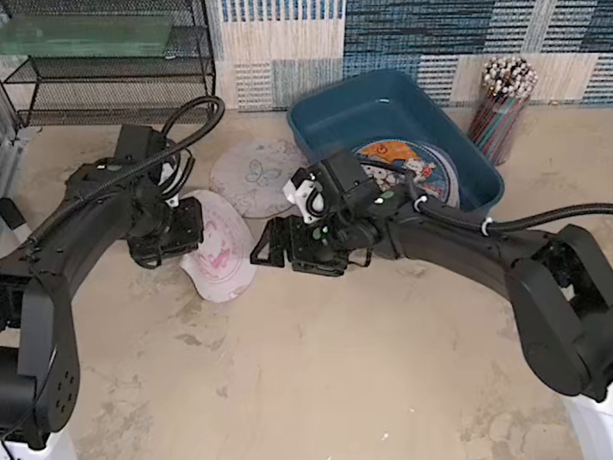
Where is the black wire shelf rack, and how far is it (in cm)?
(89, 32), 99.2 cm
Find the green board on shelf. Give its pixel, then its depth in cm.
(26, 36), 99.7 cm
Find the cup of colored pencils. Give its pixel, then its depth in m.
(508, 80), 1.024 m
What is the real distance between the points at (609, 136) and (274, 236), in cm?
70.9
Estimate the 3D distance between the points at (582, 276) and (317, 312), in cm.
44.8
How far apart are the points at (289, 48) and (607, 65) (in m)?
0.586
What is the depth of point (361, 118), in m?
1.211
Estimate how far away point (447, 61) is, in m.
1.202
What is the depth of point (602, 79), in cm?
122.7
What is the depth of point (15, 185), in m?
1.167
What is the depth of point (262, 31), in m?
1.138
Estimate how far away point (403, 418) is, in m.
0.882
